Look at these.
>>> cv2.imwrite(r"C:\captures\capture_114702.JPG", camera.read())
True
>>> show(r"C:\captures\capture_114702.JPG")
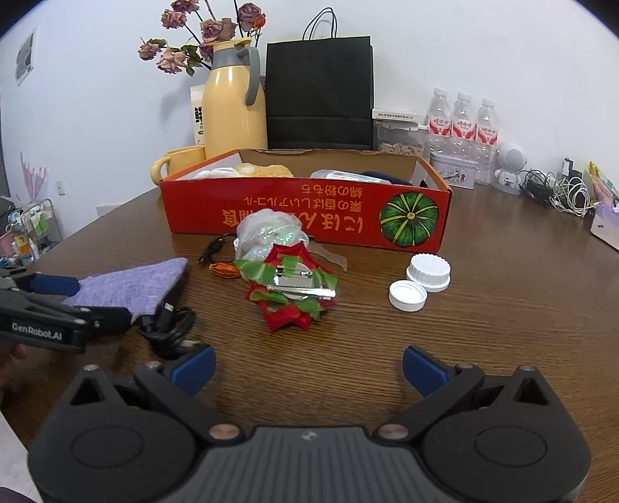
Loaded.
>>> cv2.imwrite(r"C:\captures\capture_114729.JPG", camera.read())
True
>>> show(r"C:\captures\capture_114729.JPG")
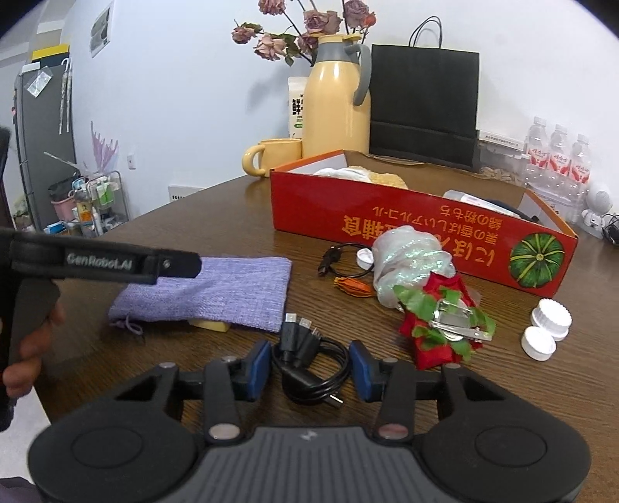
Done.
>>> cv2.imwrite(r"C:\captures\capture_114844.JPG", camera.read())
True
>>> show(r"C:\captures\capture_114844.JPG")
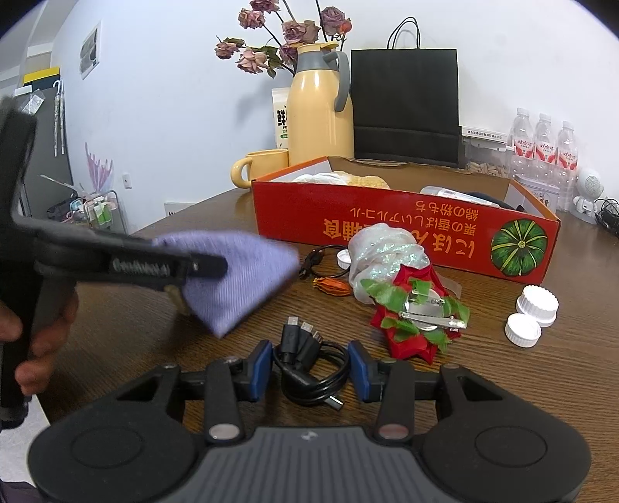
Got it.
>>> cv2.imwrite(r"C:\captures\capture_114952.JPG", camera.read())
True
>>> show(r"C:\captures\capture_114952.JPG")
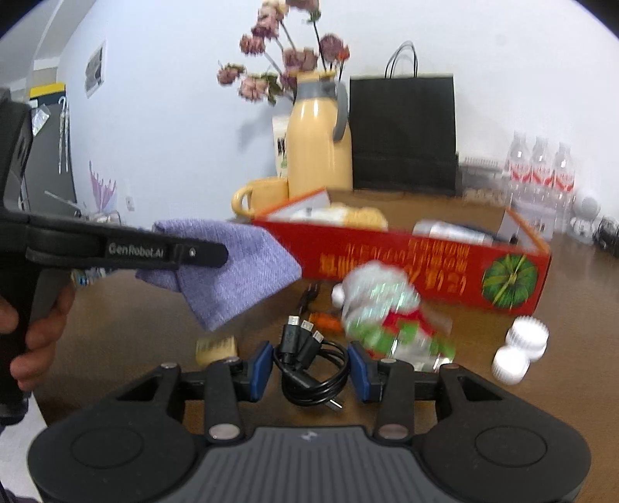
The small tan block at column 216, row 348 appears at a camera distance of 214 mm.
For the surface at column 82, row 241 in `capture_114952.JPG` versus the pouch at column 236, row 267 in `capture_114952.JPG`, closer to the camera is the surface at column 82, row 241 in `capture_114952.JPG`.
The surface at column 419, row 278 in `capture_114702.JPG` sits 231 mm from the camera.
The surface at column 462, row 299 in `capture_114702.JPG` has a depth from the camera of 221 mm.
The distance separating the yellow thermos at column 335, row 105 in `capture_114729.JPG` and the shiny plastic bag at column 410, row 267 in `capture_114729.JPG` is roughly 422 mm.
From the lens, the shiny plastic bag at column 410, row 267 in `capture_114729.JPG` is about 187 mm away.
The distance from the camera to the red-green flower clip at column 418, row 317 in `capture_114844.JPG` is 157 mm.
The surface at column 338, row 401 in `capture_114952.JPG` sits 175 mm from the camera.
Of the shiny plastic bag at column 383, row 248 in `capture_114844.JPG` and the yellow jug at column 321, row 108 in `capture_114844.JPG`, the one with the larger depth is the yellow jug.
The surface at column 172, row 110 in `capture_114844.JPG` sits 956 mm from the camera.
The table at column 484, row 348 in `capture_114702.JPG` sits 174 mm from the camera.
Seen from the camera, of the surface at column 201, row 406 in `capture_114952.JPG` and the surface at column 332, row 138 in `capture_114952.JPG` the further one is the surface at column 332, row 138 in `capture_114952.JPG`.
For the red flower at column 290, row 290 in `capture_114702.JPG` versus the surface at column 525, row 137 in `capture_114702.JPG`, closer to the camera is the red flower at column 290, row 290 in `capture_114702.JPG`.
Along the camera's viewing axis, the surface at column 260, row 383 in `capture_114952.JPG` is 99 mm out.
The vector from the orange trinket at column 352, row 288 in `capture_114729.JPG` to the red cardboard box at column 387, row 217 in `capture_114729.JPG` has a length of 87 mm.
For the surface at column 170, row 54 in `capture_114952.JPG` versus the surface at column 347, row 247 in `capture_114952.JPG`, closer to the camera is the surface at column 347, row 247 in `capture_114952.JPG`.
